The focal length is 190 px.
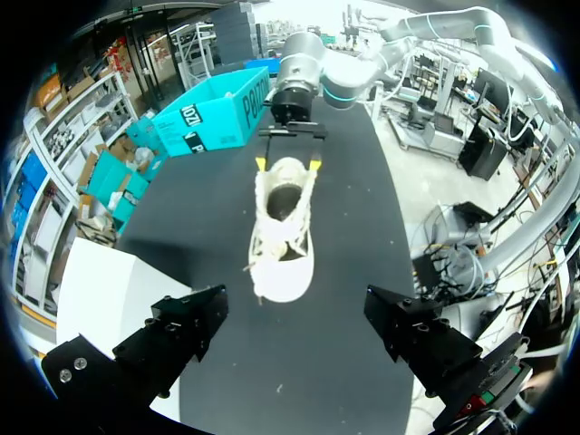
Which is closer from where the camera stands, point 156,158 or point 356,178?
point 356,178

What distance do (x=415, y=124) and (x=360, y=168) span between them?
82.76 inches

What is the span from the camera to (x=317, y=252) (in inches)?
12.27

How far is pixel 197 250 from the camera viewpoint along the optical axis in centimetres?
32.8

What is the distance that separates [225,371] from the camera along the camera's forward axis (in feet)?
0.690

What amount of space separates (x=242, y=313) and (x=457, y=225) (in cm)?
108.9

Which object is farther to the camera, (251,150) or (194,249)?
(251,150)

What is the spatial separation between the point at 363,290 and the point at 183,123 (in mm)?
581

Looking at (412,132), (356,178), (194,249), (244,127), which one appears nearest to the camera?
(194,249)

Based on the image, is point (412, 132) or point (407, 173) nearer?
point (407, 173)

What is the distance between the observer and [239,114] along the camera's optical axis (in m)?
0.426

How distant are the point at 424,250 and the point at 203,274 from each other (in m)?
1.096

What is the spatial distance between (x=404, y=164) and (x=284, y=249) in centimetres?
166.2

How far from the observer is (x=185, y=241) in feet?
1.114

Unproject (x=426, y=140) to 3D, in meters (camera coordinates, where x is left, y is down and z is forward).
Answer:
(-1.352, -0.855, 1.508)

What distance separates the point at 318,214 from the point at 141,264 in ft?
0.980

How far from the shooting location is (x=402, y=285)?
266 millimetres

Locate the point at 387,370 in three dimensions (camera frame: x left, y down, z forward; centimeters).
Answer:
(-13.6, 21.8, 19.6)

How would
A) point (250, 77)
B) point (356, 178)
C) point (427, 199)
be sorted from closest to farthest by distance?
1. point (356, 178)
2. point (250, 77)
3. point (427, 199)

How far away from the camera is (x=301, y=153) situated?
0.456m

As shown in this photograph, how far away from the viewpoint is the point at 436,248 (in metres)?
0.833

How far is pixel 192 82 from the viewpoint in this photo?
2.572 metres

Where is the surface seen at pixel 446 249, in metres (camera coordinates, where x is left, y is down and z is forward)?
(-0.794, 0.142, 0.774)
